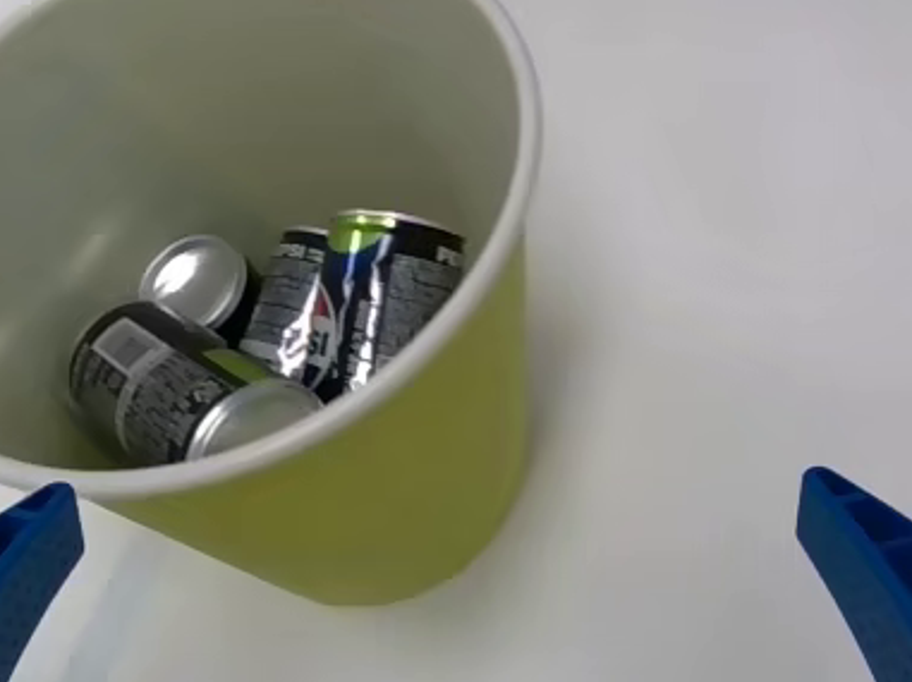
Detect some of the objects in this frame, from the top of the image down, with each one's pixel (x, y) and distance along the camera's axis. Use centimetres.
1. black soda can: [386, 273]; 38.3 cm
2. black soda can: [207, 281]; 40.7 cm
3. black soda can: [278, 329]; 38.6 cm
4. black soda can: [156, 386]; 33.3 cm

